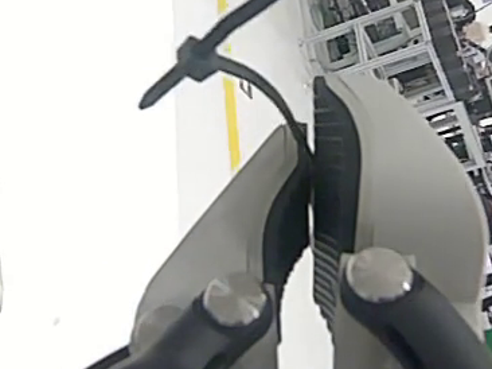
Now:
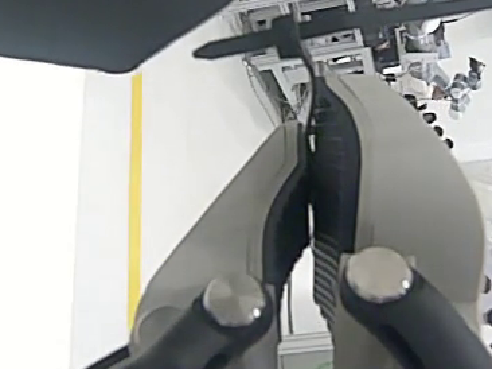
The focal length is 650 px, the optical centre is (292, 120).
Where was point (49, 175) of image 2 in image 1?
[150, 257]
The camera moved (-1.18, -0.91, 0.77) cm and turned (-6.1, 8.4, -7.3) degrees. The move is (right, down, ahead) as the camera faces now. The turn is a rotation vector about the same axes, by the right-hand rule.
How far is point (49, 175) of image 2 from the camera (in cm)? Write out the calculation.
In image 1: (150, 257)
Lens distortion: too large to triangulate
Depth ≈ 63.0 cm
